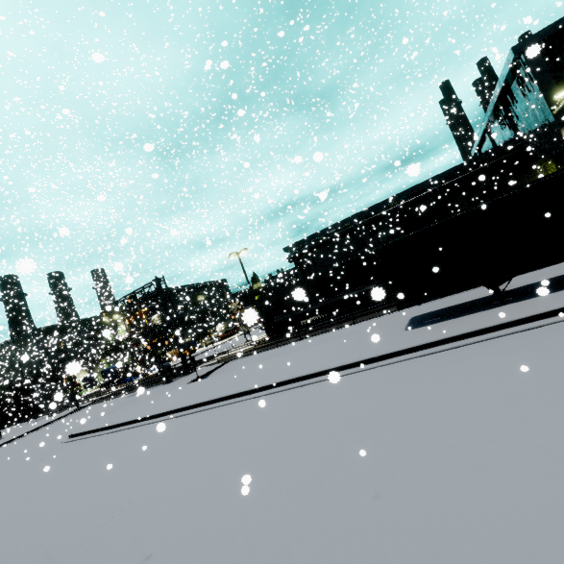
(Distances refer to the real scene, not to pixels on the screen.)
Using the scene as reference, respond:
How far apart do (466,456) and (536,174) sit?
3200 centimetres

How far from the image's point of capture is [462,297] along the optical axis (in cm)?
1696

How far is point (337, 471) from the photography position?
18.2ft

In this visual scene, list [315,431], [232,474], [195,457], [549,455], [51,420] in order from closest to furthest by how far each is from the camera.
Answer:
[549,455] < [232,474] < [315,431] < [195,457] < [51,420]

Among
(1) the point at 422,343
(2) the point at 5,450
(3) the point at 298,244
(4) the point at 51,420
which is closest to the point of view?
(1) the point at 422,343

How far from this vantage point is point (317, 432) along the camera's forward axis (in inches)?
289

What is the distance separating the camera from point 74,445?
16481 mm

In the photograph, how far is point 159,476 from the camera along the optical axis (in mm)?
8298

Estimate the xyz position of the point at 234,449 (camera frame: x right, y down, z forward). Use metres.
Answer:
(-1.24, 4.38, 8.17)

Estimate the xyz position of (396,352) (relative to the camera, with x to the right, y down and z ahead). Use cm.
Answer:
(386, 237, 1050)

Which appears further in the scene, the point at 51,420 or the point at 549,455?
the point at 51,420

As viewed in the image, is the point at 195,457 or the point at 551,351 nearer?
the point at 551,351

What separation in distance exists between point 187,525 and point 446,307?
13066mm

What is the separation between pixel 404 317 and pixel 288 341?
9080 millimetres

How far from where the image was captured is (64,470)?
40.4ft

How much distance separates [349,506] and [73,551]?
5.78 metres

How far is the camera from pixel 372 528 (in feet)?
13.4

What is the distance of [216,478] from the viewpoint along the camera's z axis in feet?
22.8

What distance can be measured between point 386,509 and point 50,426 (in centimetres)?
3632

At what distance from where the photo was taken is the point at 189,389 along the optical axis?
730 inches

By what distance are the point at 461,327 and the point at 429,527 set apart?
26.3 ft

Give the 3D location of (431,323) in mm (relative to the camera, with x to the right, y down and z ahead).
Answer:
(6009, 1661, 12458)

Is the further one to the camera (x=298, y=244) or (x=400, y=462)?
(x=298, y=244)
